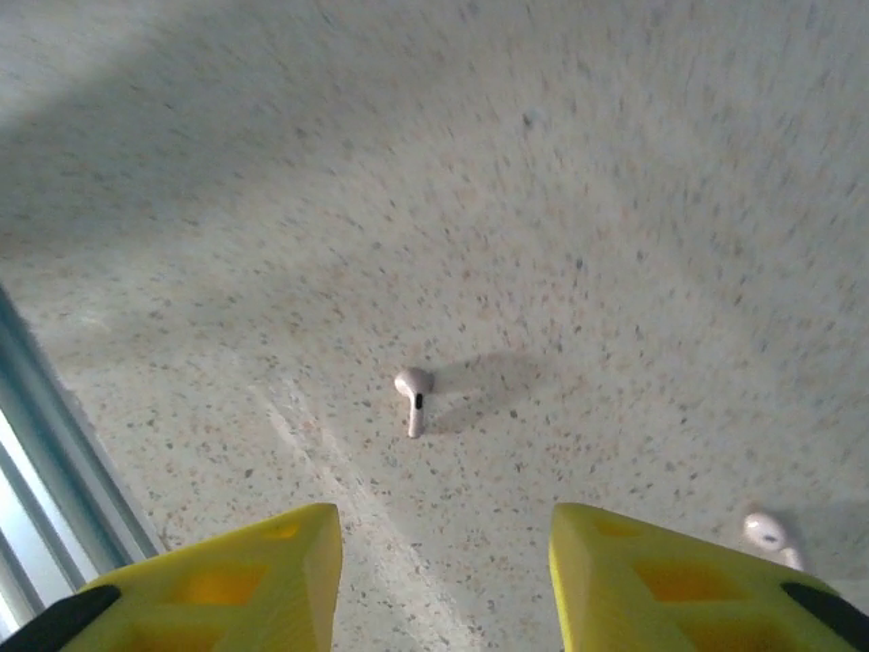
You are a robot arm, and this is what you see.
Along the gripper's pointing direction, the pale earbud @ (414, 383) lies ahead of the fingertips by 144 millimeters.
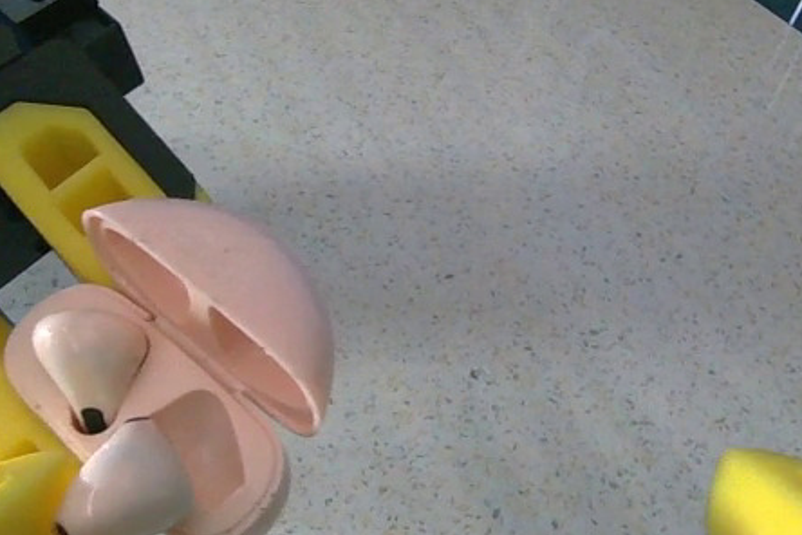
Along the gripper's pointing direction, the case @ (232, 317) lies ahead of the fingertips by 9 millimeters.
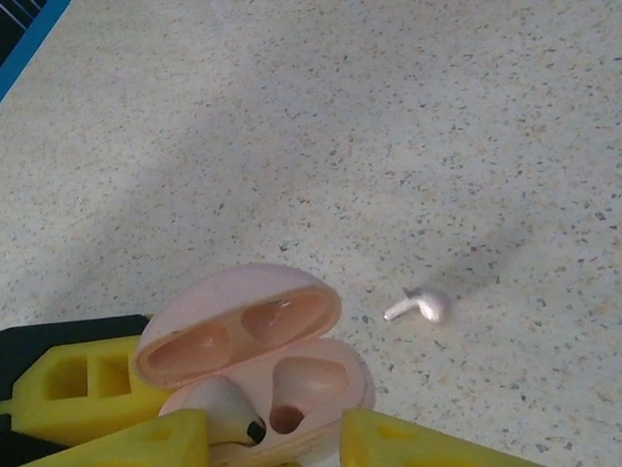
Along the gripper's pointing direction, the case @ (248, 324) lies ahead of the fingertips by 17 millimeters.
